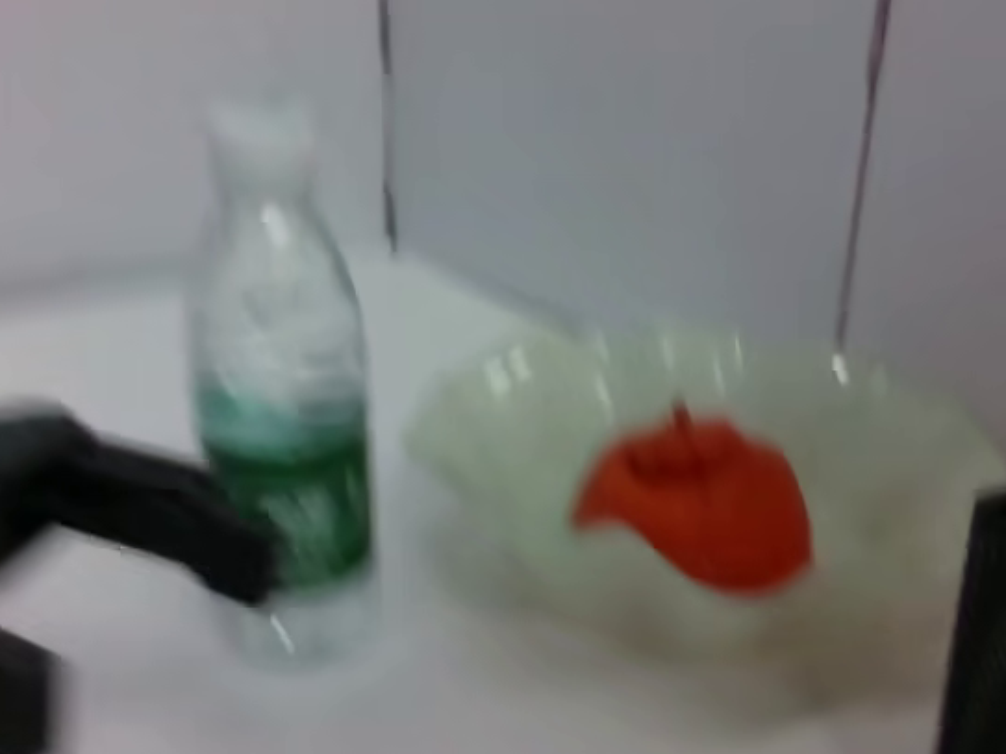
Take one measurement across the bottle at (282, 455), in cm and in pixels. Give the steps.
True span ≈ 18.5 cm
Edge pixels: (269, 106), (290, 659)
Span in pixels = √((290 − 269)² + (659 − 106)²) = 553 px
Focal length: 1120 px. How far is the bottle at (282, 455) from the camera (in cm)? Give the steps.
Depth = focal length × true span ÷ span in pixels = 1120 × 18.5 ÷ 553 = 37.5 cm
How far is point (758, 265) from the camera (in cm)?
55.4
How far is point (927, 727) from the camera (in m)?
0.358
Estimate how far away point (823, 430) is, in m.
0.483
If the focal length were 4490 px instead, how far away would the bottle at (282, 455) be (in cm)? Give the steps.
Depth = focal length × true span ÷ span in pixels = 4490 × 18.5 ÷ 553 = 150.2 cm
